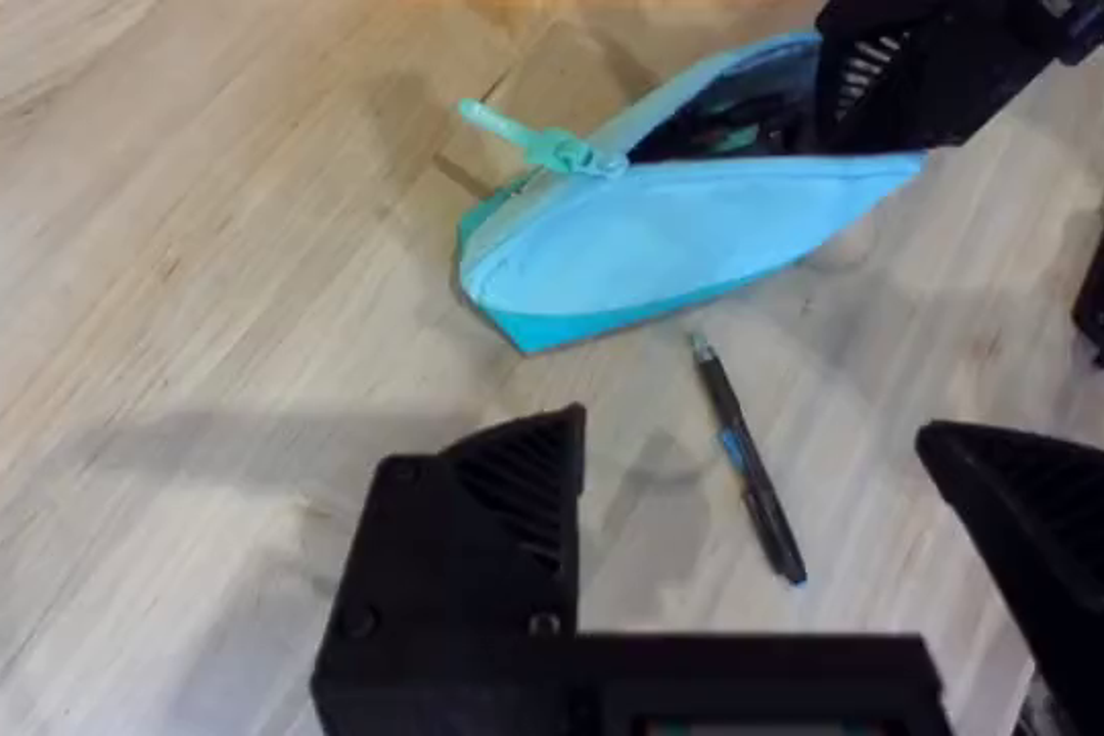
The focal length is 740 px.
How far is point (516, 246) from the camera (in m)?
0.312
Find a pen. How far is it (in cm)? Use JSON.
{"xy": [751, 465], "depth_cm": 39.1}
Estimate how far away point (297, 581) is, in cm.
31.9
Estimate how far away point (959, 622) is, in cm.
42.9
